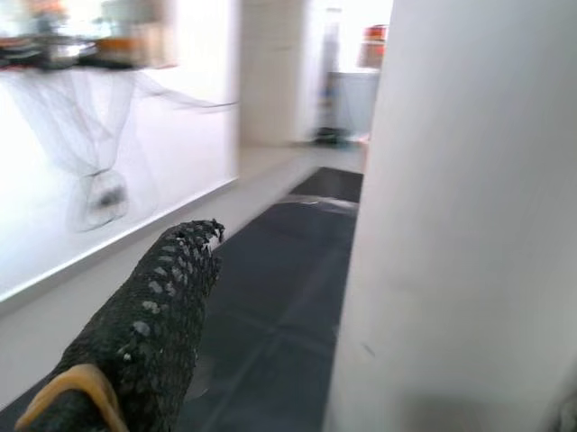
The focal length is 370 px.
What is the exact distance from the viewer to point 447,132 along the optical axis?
0.219 ft

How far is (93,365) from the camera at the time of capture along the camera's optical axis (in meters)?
0.06

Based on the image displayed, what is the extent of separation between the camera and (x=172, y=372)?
0.06 metres

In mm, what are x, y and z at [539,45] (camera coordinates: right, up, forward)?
(39, 27, 58)

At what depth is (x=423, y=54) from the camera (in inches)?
2.61

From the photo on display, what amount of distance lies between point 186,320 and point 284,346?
0.32 metres

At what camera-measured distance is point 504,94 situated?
0.06 meters

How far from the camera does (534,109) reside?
6.1 cm

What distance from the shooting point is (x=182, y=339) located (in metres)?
0.07

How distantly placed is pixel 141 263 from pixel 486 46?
7.9 centimetres

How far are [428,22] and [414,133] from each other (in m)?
0.02

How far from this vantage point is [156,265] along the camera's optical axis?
0.07 metres

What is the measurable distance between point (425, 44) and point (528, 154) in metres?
0.03

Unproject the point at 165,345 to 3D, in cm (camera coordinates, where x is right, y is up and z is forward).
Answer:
(-2.3, -2.3, 6.2)

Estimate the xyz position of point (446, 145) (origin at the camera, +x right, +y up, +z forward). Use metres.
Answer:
(0.028, 0.013, 0.067)

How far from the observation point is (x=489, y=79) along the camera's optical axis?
0.06 meters
